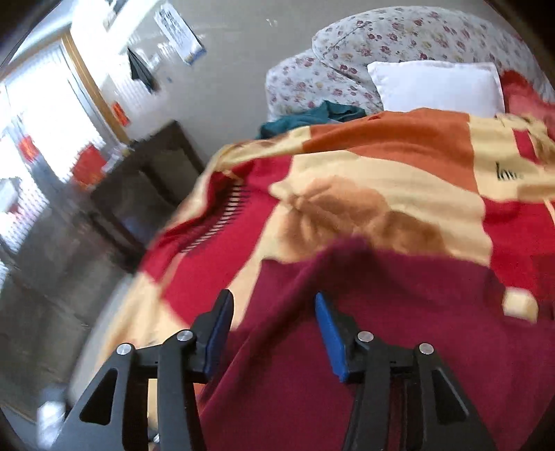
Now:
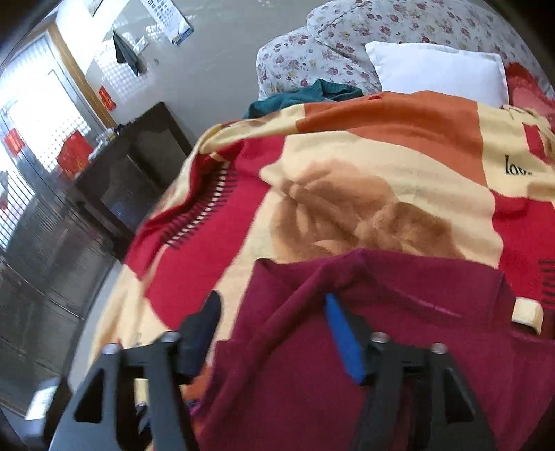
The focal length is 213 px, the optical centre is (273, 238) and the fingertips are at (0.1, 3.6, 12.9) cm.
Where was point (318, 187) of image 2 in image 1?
[321, 200]
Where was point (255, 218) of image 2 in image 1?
[264, 228]
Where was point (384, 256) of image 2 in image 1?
[372, 254]
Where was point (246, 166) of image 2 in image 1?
[257, 183]
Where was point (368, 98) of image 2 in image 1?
[368, 119]
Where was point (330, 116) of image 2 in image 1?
[333, 137]
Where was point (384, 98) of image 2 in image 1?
[383, 118]
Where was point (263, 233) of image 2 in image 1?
[272, 241]
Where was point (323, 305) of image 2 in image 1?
[314, 303]
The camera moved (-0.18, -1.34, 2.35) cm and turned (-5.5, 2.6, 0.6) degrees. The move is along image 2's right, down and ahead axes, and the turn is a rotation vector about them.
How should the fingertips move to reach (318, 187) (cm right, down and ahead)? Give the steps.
In image 1: (321, 200)
Lens distortion: small
Without the rotation = (321, 200) rotated by (5.5, -2.6, -0.6) degrees = (311, 178)
Shift in y = 178 − 187 = -9 px, too small to triangulate
Depth ≈ 17.4 cm
Right of the camera ≈ 3.8 cm
Down from the camera ≈ -4.3 cm
From the fingertips = (right, down, depth) − fingertips = (3.8, -4.3, 17.4) − (0.1, 3.6, 12.9) = (3.7, -7.9, 4.5) cm
Would closing now pinch that exact spot? no
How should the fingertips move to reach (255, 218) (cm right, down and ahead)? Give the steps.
In image 1: (264, 228)
Lens distortion: small
Without the rotation = (264, 228) rotated by (5.5, -2.6, -0.6) degrees = (254, 207)
Shift in y = 207 − 218 = -11 px
Pixels from centre = 207 − 238 = -31 px
Depth = (focal length × move down − pixels from centre × move ahead) ÷ shift = (213 × (-1.34) − (-31) × 2.35) ÷ (-11) = (-285.42 − (-72.85)) ÷ (-11) = -212.57 ÷ (-11) = 19.3 cm
Right of the camera = (x − centre x) × depth ÷ focal length = (255 − 273) × 19.3 ÷ 213 = -1.6 cm
Down from the camera = (y − centre y) × depth ÷ focal length = (218 − 238) × 19.3 ÷ 213 = -1.8 cm
From the fingertips = (right, down, depth) − fingertips = (-1.6, -1.8, 19.3) − (0.1, 3.6, 12.9) = (-1.7, -5.4, 6.4) cm
Would closing now pinch that exact spot? no
